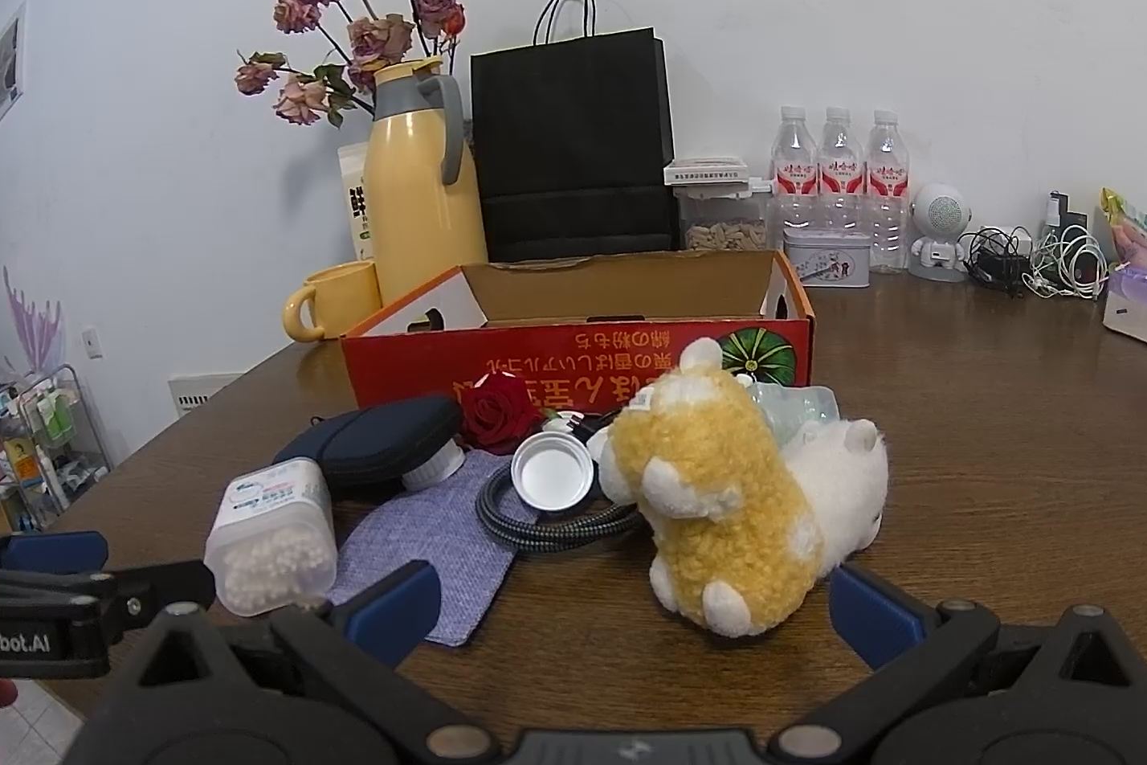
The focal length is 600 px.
1. If this were one lens of a stereo pair, which would show the smaller disparity between left and right images: the red rose @ [500, 413] or the yellow mug?
the yellow mug
2. Sorting items by how far they are from the camera, farthest first, does the tall yellow thermos jug come after the red rose @ [500, 413]?
no
3. Which side of the yellow plush dog, right or left from the camera's view, is nearer to the yellow mug for a hand to reach in?
left
4. If the items were listed from top to bottom as they appear in the image, would the red rose @ [500, 413] come after the yellow mug?
yes
5. Does the yellow mug fall inside the left half of the frame?
yes
